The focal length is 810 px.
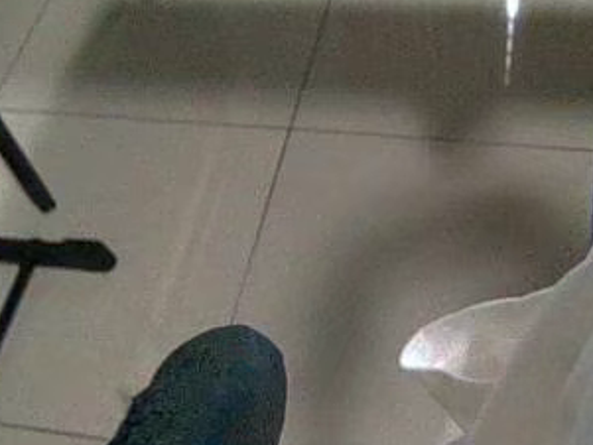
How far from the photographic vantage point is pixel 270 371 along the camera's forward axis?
9.8cm

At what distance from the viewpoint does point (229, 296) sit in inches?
43.70

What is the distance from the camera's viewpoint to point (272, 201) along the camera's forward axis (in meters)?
1.20

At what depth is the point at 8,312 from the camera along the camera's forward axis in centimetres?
113.4
